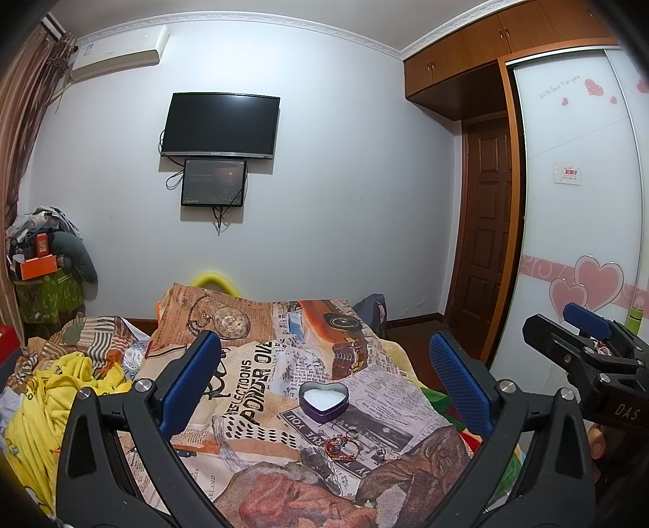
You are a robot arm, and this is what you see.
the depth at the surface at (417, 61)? The distance from the camera to the surface at (417, 61) is 145.6 centimeters.
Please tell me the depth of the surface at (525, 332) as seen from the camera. The range from the camera to the surface at (525, 332) is 10.6 centimeters.
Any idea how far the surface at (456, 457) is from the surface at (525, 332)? The Euclidean distance from the surface at (456, 457) to the surface at (525, 332) measures 34.1 centimeters.
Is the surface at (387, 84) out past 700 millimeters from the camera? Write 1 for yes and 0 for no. 1
